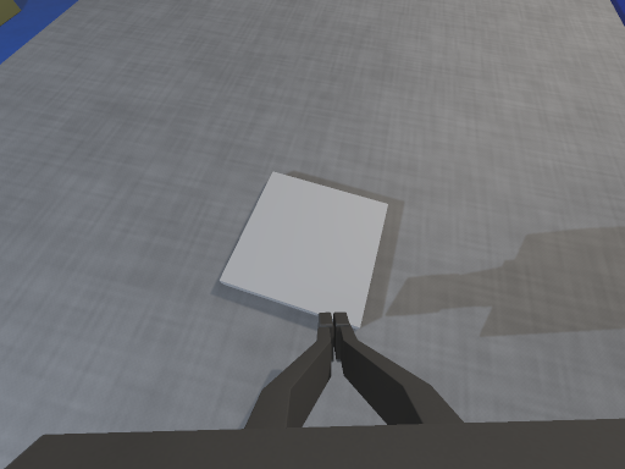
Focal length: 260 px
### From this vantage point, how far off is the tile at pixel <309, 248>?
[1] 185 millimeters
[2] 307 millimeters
[1]

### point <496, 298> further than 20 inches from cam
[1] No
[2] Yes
[1]

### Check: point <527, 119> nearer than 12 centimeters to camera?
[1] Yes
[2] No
[2]

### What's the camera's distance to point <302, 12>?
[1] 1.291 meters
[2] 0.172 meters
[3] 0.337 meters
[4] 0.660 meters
[3]

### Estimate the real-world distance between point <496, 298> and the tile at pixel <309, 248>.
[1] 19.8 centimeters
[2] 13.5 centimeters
[2]

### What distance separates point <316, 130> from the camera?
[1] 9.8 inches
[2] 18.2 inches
[1]

